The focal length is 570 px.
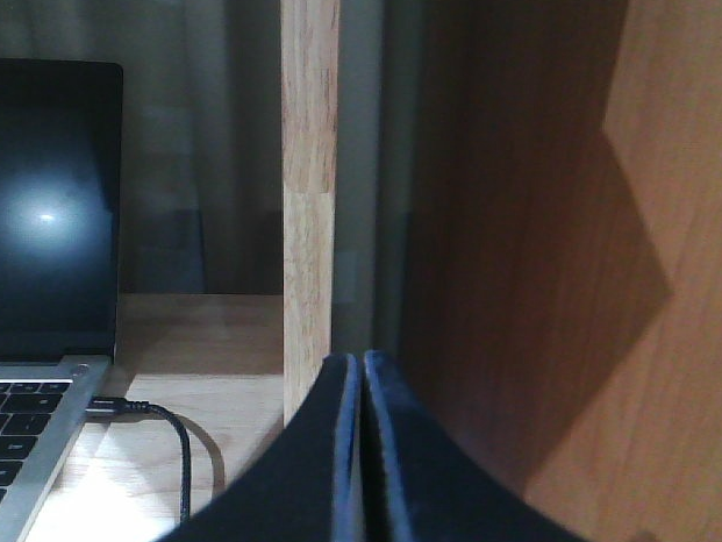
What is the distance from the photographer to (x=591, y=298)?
0.345m

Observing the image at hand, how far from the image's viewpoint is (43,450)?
336 millimetres

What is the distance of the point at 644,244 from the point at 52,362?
0.391 meters

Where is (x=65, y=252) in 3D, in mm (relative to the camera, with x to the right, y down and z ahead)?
(-219, -13, 426)

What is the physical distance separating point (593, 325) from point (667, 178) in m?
0.099

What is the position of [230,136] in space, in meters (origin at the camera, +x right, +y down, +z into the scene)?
(-0.135, -0.139, 0.589)

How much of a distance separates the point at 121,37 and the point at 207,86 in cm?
8.7

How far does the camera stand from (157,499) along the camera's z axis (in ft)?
1.051

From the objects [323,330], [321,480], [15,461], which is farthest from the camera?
[15,461]

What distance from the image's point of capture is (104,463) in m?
0.341

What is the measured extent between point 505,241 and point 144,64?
1.251 ft

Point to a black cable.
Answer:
(185, 462)

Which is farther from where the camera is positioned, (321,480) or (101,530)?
(101,530)

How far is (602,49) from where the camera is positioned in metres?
0.324

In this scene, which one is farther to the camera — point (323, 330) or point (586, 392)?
point (586, 392)

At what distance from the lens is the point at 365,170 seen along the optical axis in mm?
661

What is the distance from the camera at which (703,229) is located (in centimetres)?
26.5

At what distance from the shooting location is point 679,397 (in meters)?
0.289
